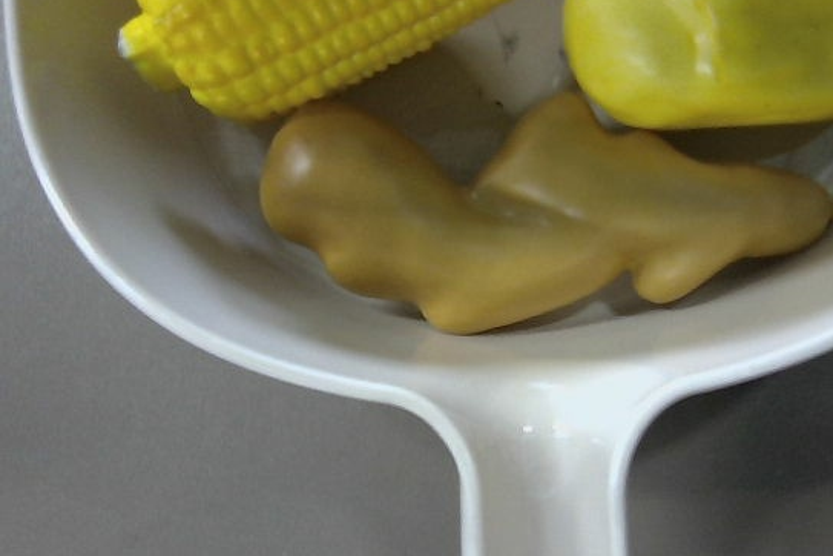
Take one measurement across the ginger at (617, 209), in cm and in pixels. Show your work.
Physical size ≈ 13.1 cm
Edge pixels: (269, 221), (830, 203)
Size in pixels = √((830 - 269)² + (221 - 203)²) = 561 px
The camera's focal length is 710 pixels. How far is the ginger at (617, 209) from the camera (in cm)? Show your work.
Depth = focal length × physical size / size in pixels = 710 × 13.1 / 561 = 16.6 cm
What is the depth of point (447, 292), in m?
0.165
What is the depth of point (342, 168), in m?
0.159
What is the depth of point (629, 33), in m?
0.144
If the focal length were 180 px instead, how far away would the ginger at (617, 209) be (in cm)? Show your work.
Depth = focal length × physical size / size in pixels = 180 × 13.1 / 561 = 4.2 cm
